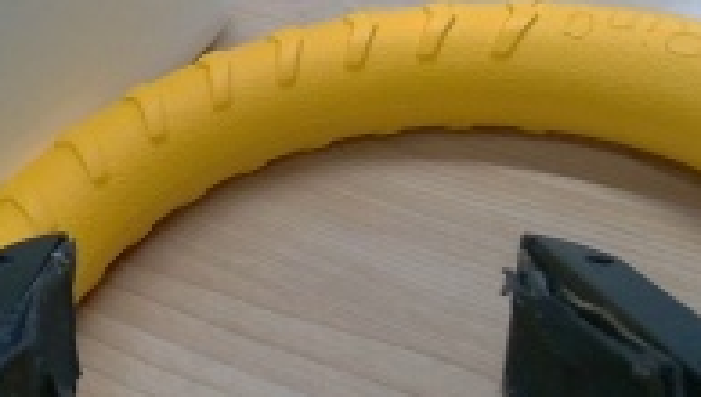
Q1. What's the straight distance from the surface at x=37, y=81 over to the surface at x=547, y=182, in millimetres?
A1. 162

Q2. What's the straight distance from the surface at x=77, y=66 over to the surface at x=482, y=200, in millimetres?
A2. 136

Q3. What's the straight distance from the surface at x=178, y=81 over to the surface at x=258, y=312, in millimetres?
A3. 80

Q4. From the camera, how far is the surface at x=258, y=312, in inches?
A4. 9.0

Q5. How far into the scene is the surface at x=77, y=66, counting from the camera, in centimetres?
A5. 24.7

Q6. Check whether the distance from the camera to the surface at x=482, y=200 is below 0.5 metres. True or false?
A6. True.

